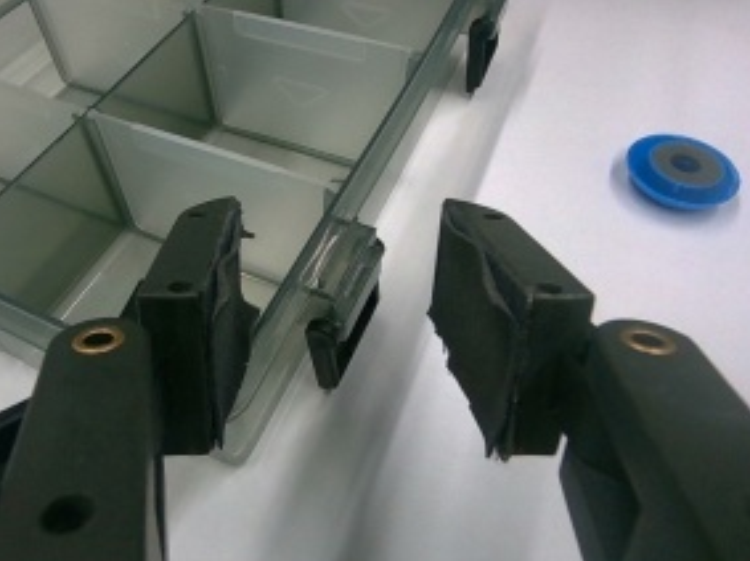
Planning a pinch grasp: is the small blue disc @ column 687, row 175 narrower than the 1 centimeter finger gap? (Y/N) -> N
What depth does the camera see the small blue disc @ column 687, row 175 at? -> 159 millimeters
